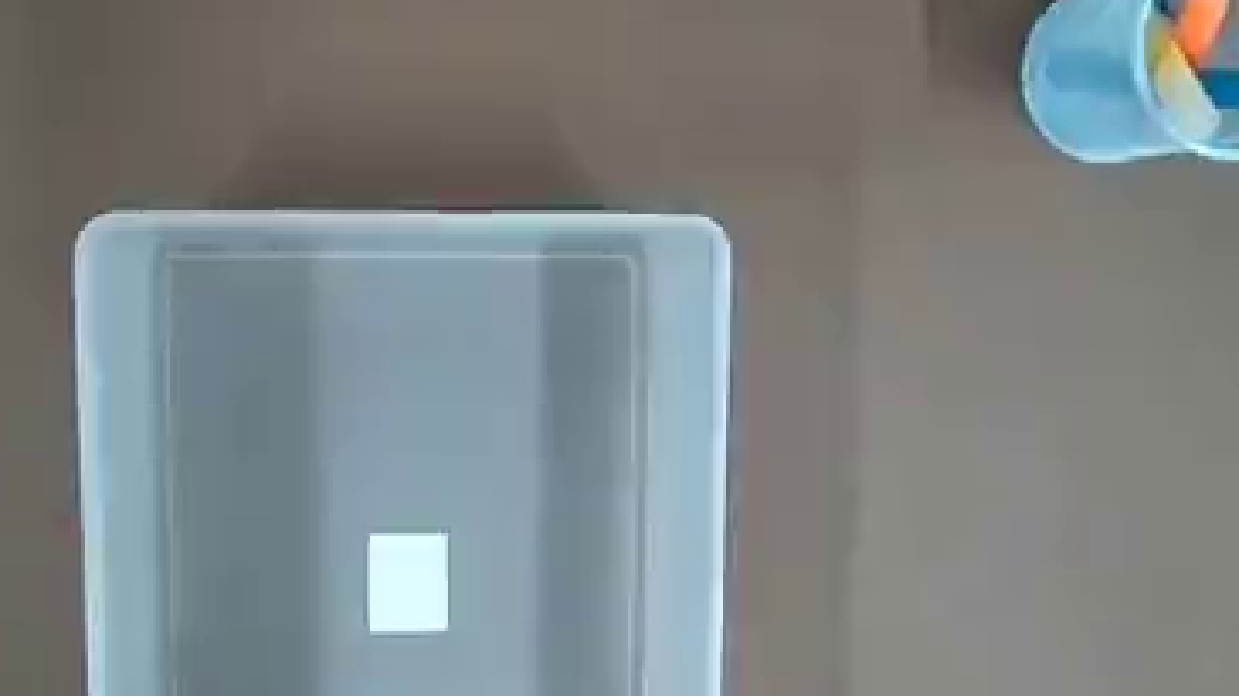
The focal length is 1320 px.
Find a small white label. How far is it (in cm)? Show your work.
Pixel: (405, 561)
Edge pixels: (407, 534), (407, 633)
Apparent size = 633 - 534 = 99 px
Actual size ~ 4.5 cm
Distance = focal length * actual size / apparent size = 1320 * 4.5 / 99 = 60.0 cm
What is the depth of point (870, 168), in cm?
59.9
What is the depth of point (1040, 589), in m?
0.622
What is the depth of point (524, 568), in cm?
59.9
